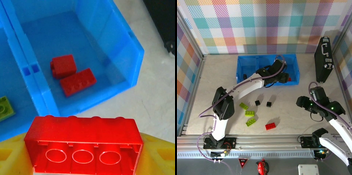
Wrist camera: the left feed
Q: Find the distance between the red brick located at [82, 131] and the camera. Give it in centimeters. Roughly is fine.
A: 8 centimeters
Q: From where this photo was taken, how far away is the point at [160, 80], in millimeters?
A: 332 millimeters
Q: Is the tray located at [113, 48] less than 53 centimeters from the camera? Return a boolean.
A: true
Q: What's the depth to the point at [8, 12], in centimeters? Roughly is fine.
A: 18 centimeters
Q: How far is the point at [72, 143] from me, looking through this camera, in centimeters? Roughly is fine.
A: 7 centimeters
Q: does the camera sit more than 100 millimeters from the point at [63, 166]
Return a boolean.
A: false
